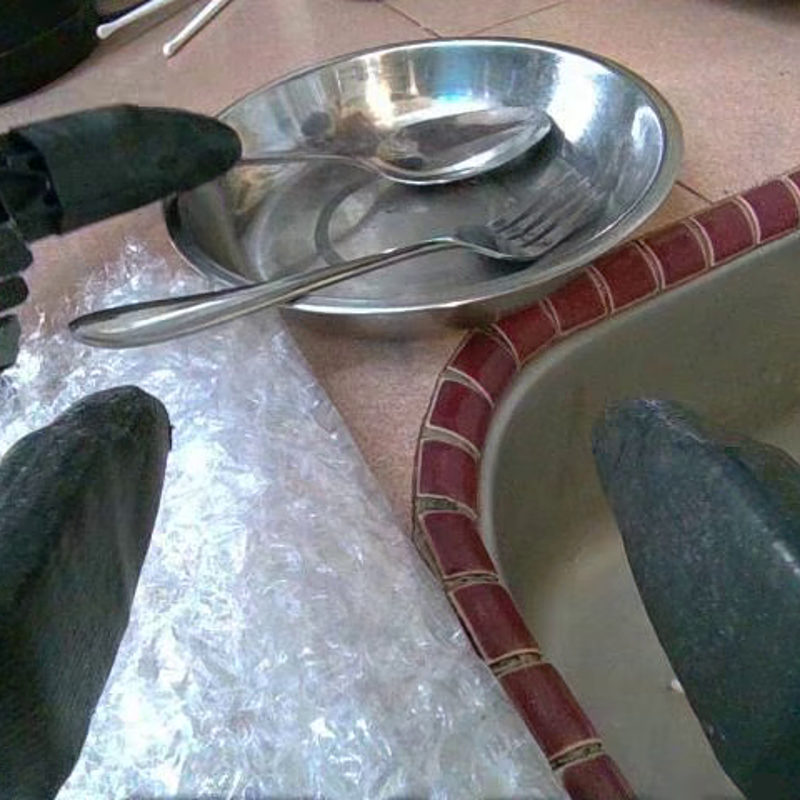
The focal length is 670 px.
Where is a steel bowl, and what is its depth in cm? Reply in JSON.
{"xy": [260, 224], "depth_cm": 24.6}
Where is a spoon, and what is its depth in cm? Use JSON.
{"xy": [460, 145], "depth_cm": 25.0}
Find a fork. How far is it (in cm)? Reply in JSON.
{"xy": [564, 204], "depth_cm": 22.2}
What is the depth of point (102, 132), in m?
0.196
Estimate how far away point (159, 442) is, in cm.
9.6
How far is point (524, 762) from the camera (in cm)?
10.0
